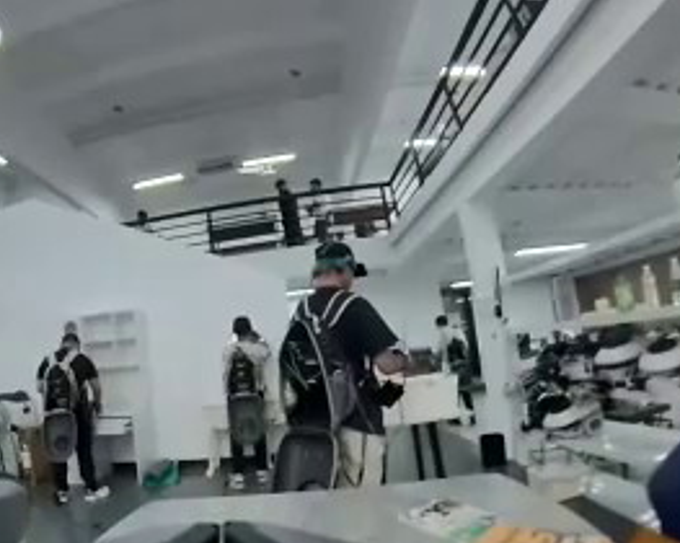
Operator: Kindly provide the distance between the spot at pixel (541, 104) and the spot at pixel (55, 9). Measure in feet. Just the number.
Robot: 18.2
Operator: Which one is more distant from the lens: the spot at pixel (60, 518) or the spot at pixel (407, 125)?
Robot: spot at pixel (407, 125)
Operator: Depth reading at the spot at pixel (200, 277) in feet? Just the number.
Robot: 14.2
